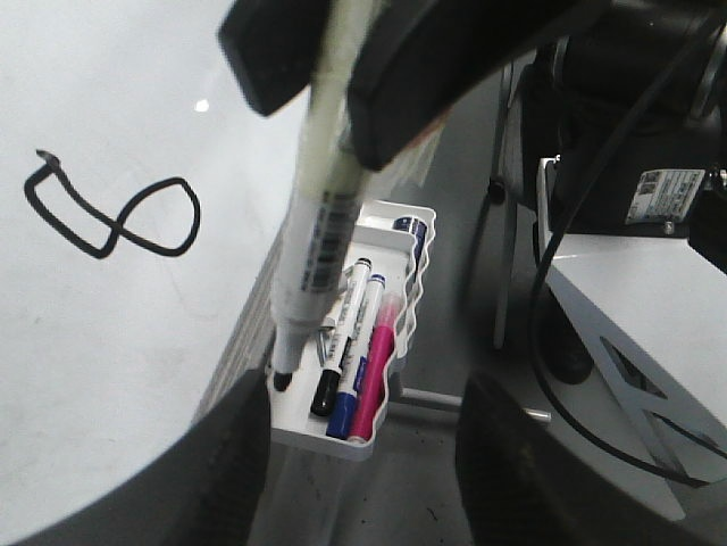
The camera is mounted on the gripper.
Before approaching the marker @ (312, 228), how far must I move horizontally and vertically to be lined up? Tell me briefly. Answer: Shift it 1.0 centimetres to the left and 3.6 centimetres up.
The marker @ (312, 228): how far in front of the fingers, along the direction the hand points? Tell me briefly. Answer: Approx. 1.0 centimetres.
